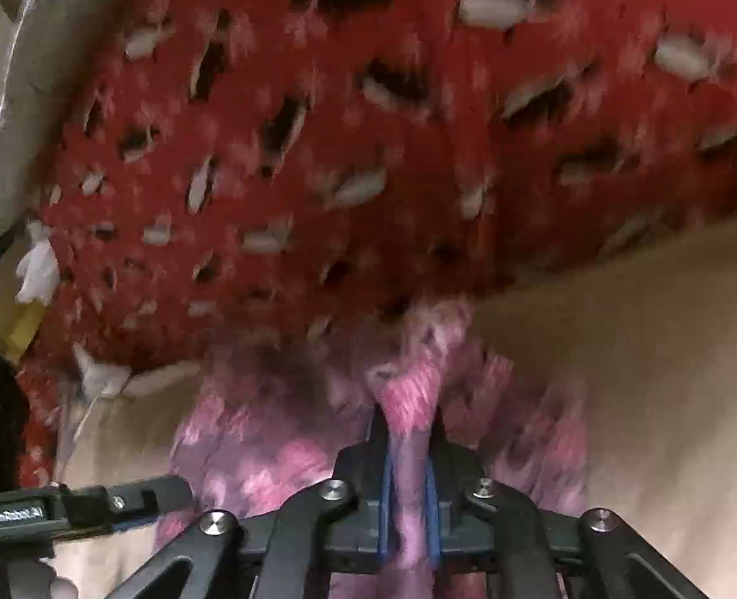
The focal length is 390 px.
what's the real distance the point at 402,44 to the point at 724,387
A rough figure will do.
195 millimetres
what's the real distance the point at 157,461 to the point at 488,233
A rough figure will do.
321 millimetres
what's the real distance the point at 481,502 to the point at 713,469
A rough figure will do.
95 millimetres
Of the point at 481,502 and the point at 724,387, which sits deeper in the scene?
the point at 724,387
please estimate depth for the point at 402,44
A rough figure will do.
146 millimetres
